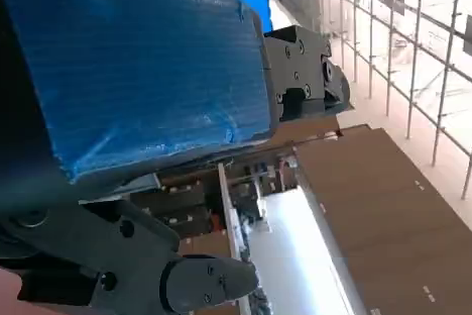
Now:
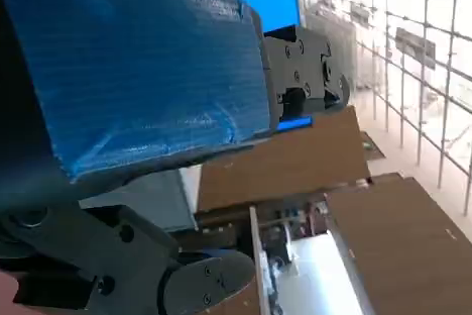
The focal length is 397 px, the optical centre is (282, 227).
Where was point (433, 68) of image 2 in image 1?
[402, 13]
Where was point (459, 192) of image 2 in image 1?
[427, 142]
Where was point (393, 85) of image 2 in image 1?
[362, 32]
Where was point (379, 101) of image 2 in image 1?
[347, 49]
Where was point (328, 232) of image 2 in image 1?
[298, 187]
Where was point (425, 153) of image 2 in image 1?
[393, 104]
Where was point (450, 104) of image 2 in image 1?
[419, 52]
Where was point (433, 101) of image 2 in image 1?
[402, 49]
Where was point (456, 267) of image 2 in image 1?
[424, 217]
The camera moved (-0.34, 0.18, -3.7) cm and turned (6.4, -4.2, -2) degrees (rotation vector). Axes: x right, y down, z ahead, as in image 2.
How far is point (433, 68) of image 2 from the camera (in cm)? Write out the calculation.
In image 1: (402, 13)
Lens distortion: small
Corrected for the turn = (402, 13) rotated by (-6.4, 4.2, 2) degrees = (434, 67)
Parallax in x = 434 − 433 = 1 px, too small to triangulate
Depth ≈ 415.5 cm
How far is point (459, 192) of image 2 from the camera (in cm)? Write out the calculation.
In image 1: (427, 142)
Lens distortion: small
Corrected for the turn = (427, 142) rotated by (-6.4, 4.2, 2) degrees = (460, 191)
Parallax in x = 460 − 459 = 1 px, too small to triangulate
Depth ≈ 402.0 cm
